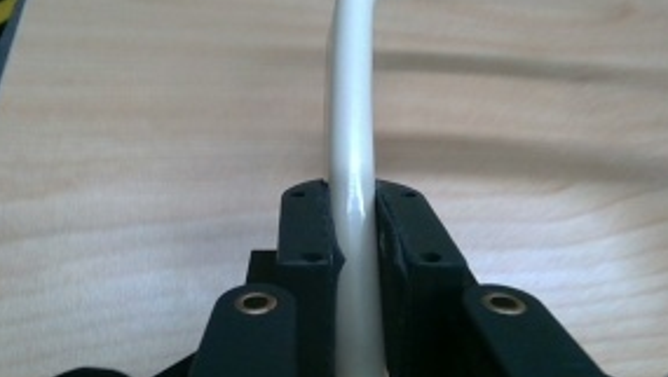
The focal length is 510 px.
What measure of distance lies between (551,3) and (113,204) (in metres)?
0.199

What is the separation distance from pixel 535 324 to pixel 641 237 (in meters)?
0.119

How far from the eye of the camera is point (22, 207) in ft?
0.453

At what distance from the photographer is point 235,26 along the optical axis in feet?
0.629

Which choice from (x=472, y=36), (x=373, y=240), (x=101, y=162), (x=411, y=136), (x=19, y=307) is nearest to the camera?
(x=373, y=240)

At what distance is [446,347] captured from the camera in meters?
0.079

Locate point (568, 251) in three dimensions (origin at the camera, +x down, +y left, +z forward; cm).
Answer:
(1.9, -7.0, 15.8)

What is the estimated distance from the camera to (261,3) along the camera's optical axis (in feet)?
0.660

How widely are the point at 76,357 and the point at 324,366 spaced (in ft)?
0.245

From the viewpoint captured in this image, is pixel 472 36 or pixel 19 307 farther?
pixel 472 36

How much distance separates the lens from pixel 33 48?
17.1 centimetres

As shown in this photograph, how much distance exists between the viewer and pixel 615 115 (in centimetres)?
19.4

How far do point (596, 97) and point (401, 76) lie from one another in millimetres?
75

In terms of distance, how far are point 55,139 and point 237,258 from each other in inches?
2.77

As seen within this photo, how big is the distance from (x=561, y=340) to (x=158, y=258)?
105 mm

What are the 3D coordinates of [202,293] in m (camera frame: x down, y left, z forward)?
(0.028, 0.035, 0.133)

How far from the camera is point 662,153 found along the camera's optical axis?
187 millimetres

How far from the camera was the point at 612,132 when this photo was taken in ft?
0.622

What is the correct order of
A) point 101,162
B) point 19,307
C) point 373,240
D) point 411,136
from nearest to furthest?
point 373,240, point 19,307, point 101,162, point 411,136

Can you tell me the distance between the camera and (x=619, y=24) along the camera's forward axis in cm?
22.7

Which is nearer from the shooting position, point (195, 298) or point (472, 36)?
point (195, 298)

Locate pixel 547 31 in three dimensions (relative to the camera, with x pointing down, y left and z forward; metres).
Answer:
(-0.065, -0.088, 0.217)

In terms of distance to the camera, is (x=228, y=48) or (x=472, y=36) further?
(x=472, y=36)
